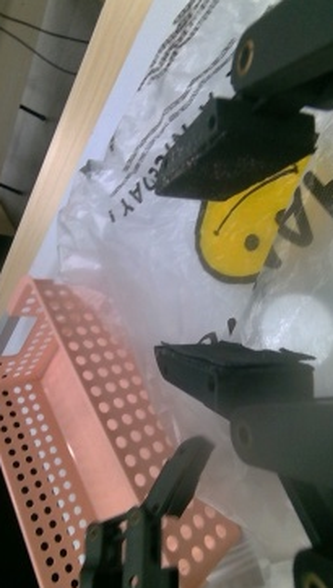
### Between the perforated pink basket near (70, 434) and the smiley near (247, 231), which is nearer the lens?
smiley

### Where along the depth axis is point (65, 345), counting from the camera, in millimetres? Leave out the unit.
296

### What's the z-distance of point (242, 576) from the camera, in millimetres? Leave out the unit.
279

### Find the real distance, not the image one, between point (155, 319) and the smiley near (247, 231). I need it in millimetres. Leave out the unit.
111

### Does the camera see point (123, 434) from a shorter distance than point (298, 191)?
No.

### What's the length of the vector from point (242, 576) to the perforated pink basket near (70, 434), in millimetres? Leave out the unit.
250

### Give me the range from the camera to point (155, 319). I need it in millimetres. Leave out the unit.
310

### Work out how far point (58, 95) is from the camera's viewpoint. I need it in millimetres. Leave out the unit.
1612

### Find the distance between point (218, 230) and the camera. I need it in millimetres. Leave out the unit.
271

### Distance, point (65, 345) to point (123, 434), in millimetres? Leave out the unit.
88

